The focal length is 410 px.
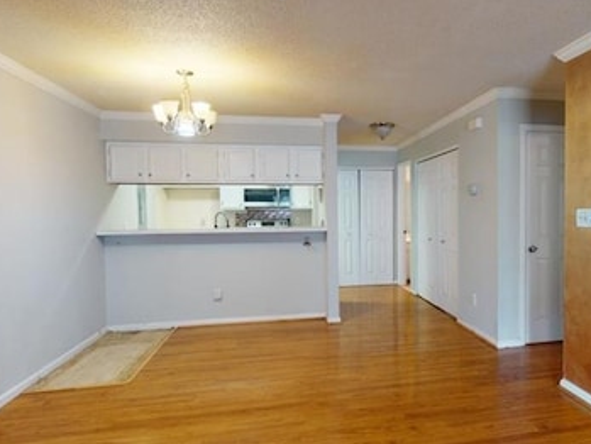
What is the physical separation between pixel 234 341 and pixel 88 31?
288 centimetres

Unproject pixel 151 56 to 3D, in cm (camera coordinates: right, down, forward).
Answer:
(-93, -112, 300)

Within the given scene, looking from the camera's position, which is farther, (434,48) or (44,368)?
(44,368)

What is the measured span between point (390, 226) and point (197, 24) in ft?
15.9

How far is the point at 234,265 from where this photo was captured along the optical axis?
494cm

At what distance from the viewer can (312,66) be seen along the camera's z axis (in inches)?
119

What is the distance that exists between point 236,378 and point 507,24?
3098 mm

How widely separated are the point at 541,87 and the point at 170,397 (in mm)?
3813

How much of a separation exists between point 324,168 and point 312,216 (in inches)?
30.5

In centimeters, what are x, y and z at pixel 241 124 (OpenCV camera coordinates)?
(-55, -110, 479)

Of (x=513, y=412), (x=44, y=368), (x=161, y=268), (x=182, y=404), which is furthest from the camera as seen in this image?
(x=161, y=268)

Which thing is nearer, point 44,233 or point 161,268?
point 44,233

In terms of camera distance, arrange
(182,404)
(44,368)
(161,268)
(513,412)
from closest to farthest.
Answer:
(513,412)
(182,404)
(44,368)
(161,268)

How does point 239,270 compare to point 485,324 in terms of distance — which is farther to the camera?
point 239,270

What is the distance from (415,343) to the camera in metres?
3.81

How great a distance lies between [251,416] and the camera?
269 centimetres

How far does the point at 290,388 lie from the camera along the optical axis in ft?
9.95

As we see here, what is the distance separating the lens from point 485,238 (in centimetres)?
371

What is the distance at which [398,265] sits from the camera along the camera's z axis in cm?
666

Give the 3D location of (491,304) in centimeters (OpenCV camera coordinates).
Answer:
(187, 78, 359)

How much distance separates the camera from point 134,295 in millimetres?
4884

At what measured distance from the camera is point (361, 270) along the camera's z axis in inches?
266

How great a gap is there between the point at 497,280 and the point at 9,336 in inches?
150
